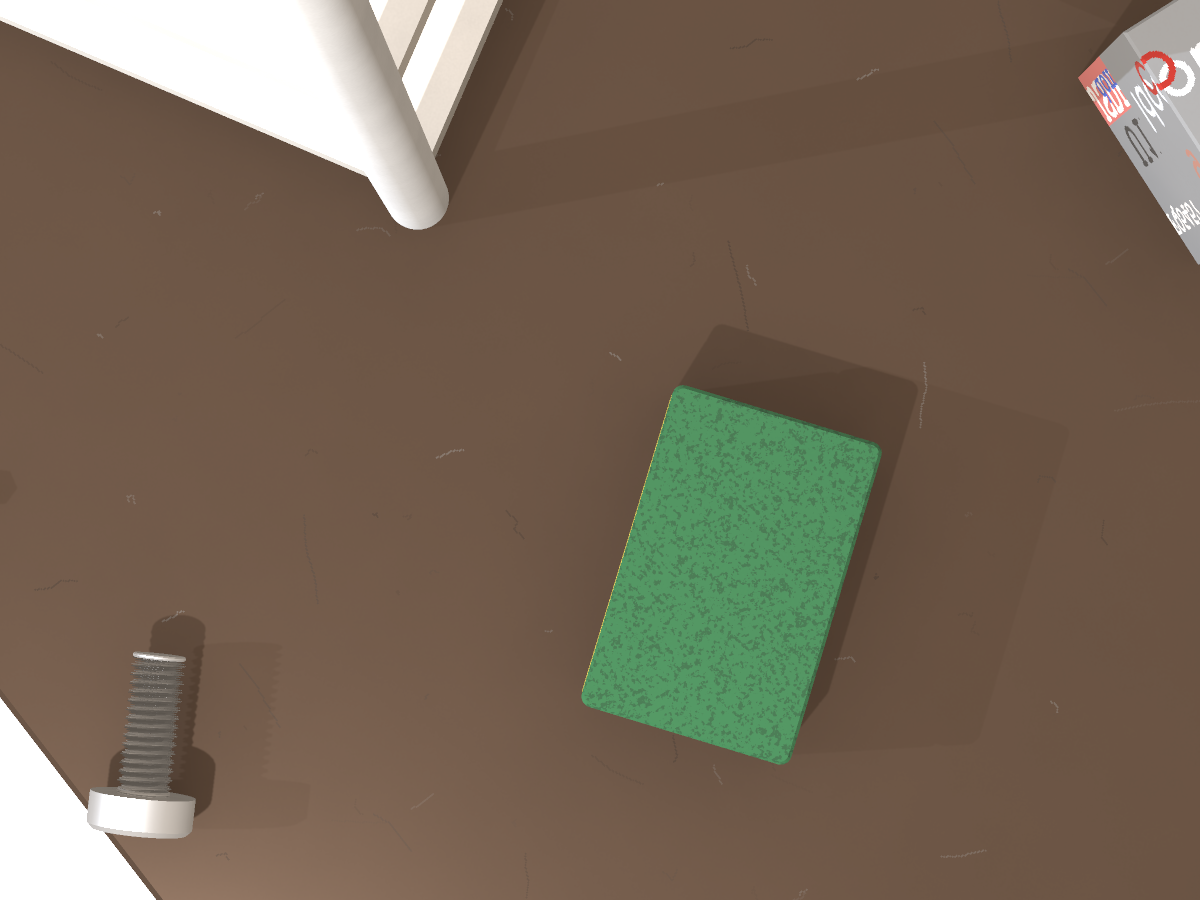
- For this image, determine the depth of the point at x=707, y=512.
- About 782 mm.
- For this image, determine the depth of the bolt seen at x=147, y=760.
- About 796 mm.
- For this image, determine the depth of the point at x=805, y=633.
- About 781 mm.
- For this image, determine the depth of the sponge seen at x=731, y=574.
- About 782 mm.
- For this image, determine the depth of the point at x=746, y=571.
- About 782 mm.
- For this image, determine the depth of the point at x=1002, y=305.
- About 821 mm.
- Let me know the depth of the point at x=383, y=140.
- About 653 mm.
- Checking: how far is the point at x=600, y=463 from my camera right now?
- About 820 mm.
